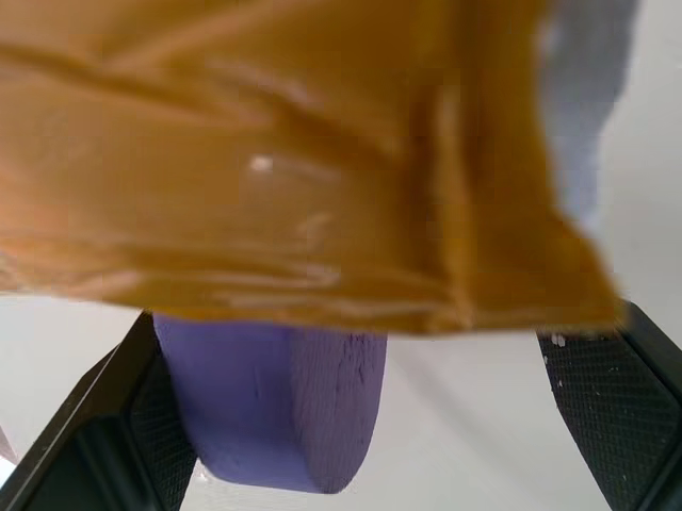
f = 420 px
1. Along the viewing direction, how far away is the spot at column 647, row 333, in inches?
It's 2.7 inches away.
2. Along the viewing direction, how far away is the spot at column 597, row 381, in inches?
It's 2.9 inches away.
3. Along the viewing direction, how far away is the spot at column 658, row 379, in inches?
It's 2.5 inches away.
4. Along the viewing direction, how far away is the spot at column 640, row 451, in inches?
It's 2.4 inches away.
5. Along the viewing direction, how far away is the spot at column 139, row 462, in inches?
It's 2.5 inches away.
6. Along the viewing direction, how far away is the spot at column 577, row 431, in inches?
It's 3.0 inches away.
